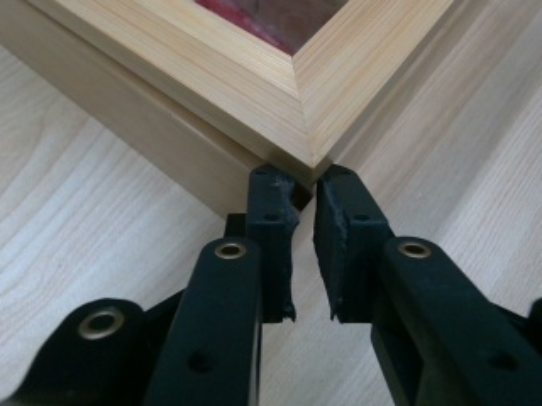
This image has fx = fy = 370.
the surface at (278,229) distance from lens ... 0.081 m.
the surface at (332,134) depth from viewpoint ... 0.098 m.
the surface at (207,241) depth from viewpoint ... 0.177 m.
the surface at (534,168) depth (from camera) ... 0.199 m.
distance camera to the surface at (388,149) ... 0.199 m.
line length the surface at (146,39) to the surface at (207,241) ... 0.098 m.
